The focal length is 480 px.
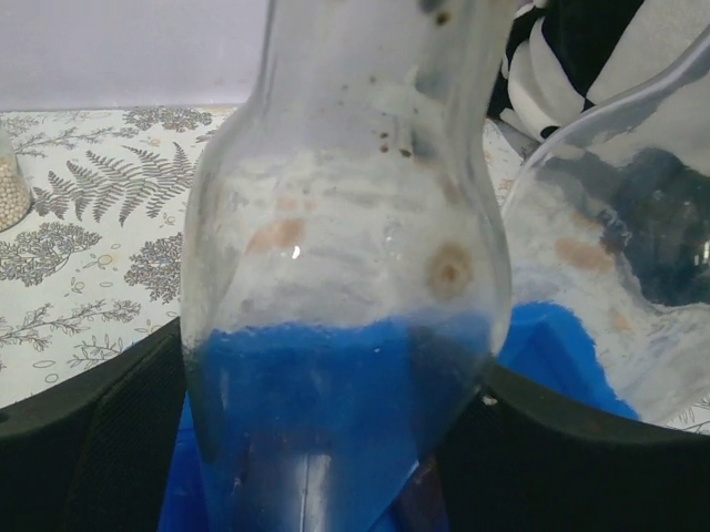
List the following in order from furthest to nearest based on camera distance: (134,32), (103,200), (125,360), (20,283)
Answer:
(134,32) → (103,200) → (20,283) → (125,360)

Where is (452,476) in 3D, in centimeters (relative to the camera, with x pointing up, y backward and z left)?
(-5.0, -11.5, -2.3)

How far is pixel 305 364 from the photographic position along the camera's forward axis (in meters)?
0.078

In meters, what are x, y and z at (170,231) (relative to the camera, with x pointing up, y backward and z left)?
(0.025, -0.337, 0.135)

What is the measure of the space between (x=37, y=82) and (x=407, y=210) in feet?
1.630

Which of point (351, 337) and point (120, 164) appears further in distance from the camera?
point (120, 164)

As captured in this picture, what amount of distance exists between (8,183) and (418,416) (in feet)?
1.101

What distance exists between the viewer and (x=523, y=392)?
0.307 ft

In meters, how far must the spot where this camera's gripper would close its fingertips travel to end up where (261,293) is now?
0.078

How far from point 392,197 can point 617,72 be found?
391 mm

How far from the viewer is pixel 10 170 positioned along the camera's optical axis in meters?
0.302

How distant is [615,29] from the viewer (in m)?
0.379

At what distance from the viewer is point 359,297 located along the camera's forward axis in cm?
7.3

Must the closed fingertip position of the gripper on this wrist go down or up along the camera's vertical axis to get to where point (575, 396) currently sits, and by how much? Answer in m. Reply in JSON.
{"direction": "down", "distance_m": 0.036}

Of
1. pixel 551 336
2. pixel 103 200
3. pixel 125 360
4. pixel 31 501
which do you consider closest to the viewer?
pixel 31 501

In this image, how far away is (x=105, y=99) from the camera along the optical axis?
0.454 m

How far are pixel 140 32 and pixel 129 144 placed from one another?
4.38 inches

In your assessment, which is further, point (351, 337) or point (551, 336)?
point (551, 336)

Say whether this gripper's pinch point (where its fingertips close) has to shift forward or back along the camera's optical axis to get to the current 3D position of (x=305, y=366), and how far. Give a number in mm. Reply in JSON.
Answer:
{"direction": "back", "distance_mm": 70}

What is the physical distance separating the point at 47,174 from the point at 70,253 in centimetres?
9.6

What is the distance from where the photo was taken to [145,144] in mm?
402

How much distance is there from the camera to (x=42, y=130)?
0.394 m

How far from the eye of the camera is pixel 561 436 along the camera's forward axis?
0.068m

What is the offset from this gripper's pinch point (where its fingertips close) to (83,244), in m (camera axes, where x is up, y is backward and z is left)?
(0.035, -0.166, 0.173)

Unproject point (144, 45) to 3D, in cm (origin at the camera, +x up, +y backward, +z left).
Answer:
(20.7, -43.1, 19.8)

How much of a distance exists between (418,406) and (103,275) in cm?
27.7

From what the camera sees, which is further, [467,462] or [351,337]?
[467,462]
